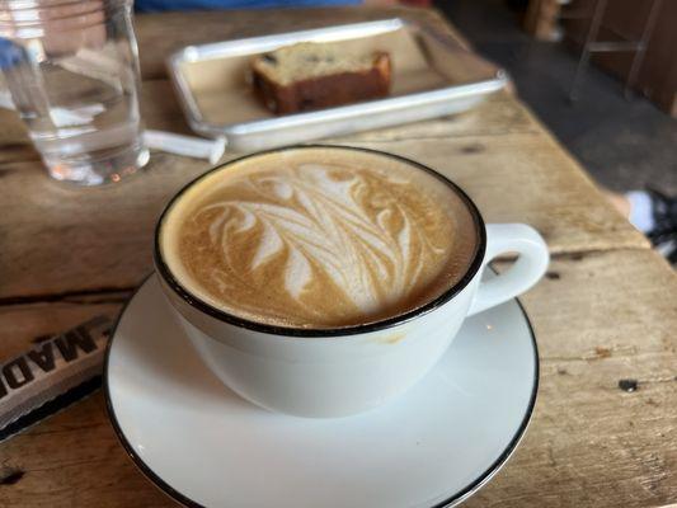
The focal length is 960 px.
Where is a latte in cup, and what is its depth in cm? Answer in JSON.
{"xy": [318, 238], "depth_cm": 34.5}
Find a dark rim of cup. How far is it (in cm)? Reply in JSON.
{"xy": [337, 329], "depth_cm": 29.7}
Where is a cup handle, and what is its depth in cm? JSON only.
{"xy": [517, 271], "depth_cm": 35.8}
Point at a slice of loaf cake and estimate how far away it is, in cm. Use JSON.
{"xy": [318, 76], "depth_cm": 60.3}
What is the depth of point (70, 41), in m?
0.484
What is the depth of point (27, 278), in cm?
41.4
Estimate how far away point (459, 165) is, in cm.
50.9
